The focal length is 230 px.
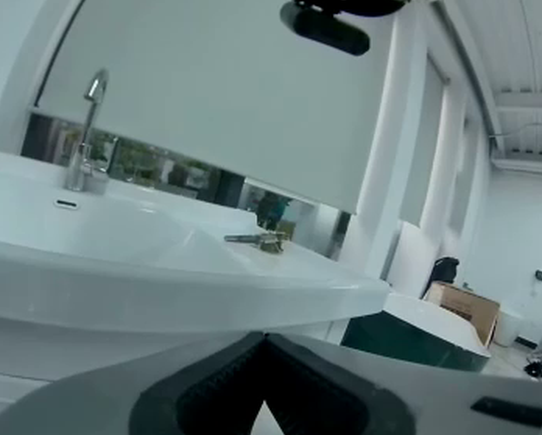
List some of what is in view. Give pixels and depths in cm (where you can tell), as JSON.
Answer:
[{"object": "sink", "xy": [24, 219]}, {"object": "faucet", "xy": [77, 172], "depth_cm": 41.1}]

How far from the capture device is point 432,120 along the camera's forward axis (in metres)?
1.771

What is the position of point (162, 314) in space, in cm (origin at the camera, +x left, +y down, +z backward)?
(8.3, 7.5, -16.3)

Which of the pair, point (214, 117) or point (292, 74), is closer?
point (214, 117)

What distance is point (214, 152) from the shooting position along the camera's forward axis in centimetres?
81.7

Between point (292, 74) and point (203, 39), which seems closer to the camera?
point (203, 39)

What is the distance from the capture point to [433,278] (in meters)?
1.833

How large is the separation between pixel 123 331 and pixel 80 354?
0.064m

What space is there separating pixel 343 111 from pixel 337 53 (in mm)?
302

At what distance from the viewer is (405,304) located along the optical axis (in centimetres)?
125.1

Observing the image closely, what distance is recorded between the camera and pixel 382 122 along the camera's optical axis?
1299mm

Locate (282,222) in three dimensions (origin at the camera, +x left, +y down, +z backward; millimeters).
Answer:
(-71, 28, -1426)

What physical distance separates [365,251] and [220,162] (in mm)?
917

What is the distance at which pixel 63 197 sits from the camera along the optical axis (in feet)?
1.254

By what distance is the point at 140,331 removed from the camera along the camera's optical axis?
15.7 centimetres

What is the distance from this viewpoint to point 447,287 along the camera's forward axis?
1535 mm

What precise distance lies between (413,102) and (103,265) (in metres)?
1.658

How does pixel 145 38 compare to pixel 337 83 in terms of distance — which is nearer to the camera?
pixel 145 38
